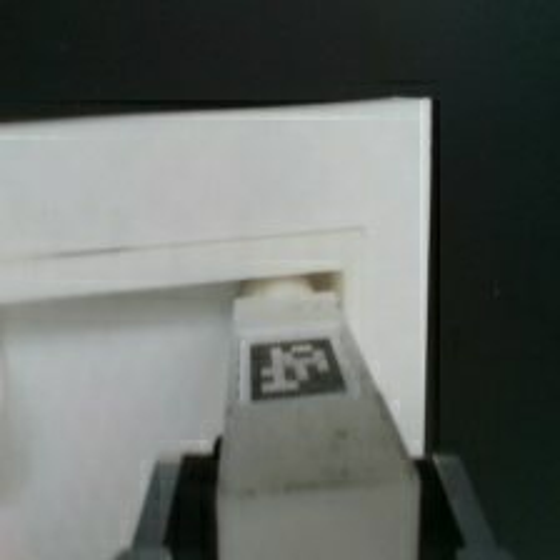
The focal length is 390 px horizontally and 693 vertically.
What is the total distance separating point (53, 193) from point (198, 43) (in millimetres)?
54

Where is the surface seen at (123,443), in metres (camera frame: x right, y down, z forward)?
(-0.062, 0.036, 0.152)

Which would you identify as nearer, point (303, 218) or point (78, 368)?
point (303, 218)

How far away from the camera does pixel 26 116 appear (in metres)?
0.14

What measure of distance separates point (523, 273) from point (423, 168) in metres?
0.07

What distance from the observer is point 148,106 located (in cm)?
13.8

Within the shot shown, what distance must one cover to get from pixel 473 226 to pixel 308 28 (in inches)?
3.06

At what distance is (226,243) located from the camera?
120mm

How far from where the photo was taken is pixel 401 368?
0.13 meters

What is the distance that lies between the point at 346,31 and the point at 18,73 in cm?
11.2

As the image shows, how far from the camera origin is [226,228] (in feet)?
0.39

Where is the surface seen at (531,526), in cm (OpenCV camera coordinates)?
(11.1, 6.3, 17.7)

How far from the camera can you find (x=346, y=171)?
0.397ft

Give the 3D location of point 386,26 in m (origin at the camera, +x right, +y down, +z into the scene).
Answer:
(0.037, -0.051, 0.143)

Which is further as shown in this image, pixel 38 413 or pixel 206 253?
pixel 38 413

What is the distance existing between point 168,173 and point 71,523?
0.312 ft

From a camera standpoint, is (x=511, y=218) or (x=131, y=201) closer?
(x=131, y=201)

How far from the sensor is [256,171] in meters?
0.12

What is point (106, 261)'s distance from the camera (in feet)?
0.39

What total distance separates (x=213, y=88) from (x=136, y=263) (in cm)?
4.5

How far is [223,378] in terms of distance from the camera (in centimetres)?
15.3
